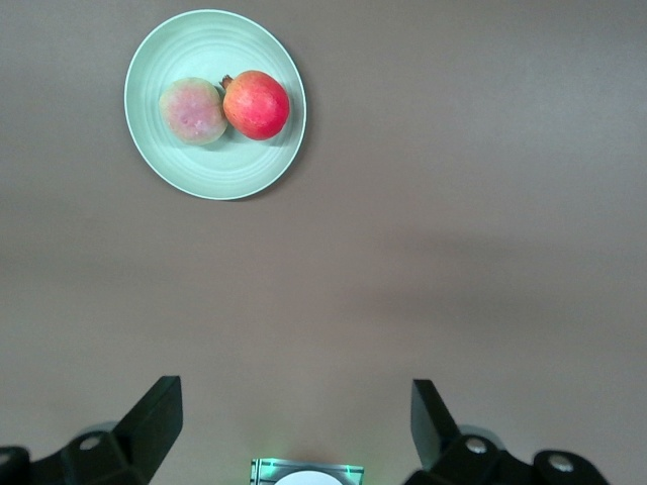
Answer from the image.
20 cm of clearance, enough for the red fruit at pixel <257, 101>?
Answer:
Yes.
If I'm looking through this camera, how far away is the red fruit at pixel <257, 101>? [cm] No need to be exact.
Answer:
44 cm.
Determine the distance from the red fruit at pixel <257, 101> to the mint green plate at pixel <209, 44>. [cm] No need to be exact.
Answer:
12 cm.
